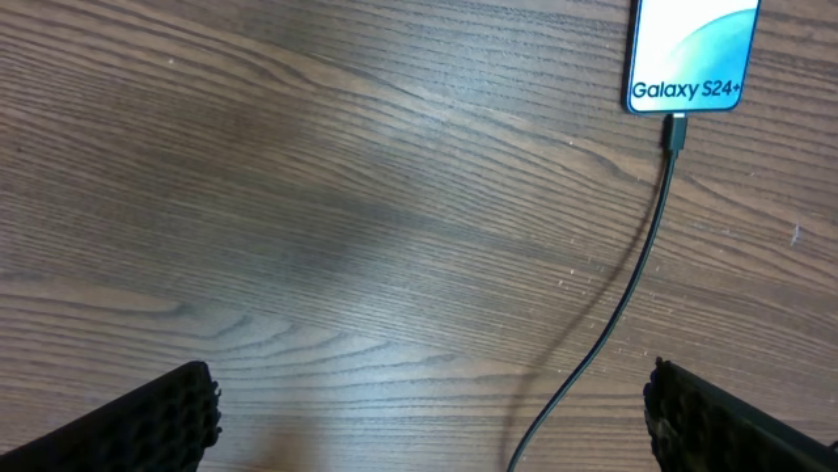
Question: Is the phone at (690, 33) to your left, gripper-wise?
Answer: No.

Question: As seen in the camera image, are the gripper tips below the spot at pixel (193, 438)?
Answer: No.

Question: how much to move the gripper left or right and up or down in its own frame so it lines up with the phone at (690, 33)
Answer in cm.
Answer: Move the gripper 15.7 centimeters right and 7.1 centimeters up.

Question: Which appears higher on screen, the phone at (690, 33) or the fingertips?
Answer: In the picture, the phone at (690, 33) appears higher than the fingertips.

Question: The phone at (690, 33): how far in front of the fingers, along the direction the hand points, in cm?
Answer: About 20.1 centimeters along the axis.

